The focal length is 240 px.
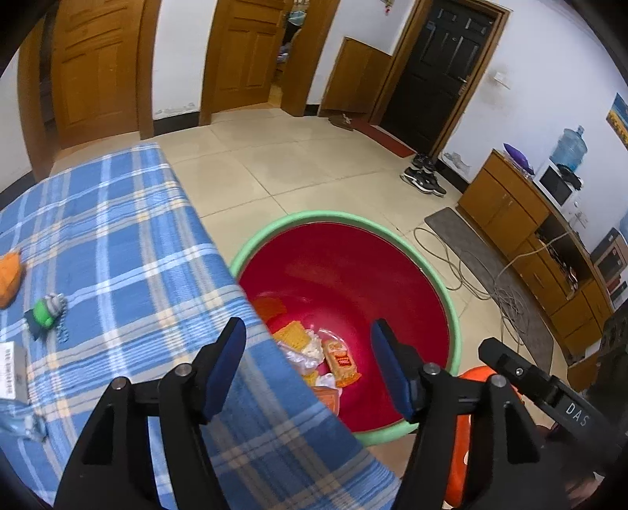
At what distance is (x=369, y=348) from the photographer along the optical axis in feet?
1.30

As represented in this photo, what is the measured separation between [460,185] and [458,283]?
1.34 meters

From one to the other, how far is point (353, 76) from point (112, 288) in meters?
2.55

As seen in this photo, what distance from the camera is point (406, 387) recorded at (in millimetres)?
69

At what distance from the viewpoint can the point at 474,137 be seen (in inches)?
63.13

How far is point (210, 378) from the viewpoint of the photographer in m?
0.07

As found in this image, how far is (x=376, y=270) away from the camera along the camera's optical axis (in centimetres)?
31.8

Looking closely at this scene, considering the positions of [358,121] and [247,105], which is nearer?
[247,105]

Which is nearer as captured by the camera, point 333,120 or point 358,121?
point 333,120

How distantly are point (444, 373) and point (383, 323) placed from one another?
0.04 meters

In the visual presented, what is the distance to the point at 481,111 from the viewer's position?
1.43m

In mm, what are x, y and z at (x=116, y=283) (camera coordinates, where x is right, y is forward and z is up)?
(-154, 145, -19)

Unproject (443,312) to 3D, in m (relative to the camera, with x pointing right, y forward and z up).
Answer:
(0.147, 0.235, -0.058)

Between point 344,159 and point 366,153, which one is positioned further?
point 366,153

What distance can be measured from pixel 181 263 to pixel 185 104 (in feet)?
5.58

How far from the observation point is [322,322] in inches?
17.19

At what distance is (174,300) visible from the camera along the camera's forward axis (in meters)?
0.15

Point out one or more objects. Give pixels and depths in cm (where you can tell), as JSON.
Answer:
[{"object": "green scrap", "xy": [45, 310]}, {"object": "table", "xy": [130, 235], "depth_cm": 17.4}]
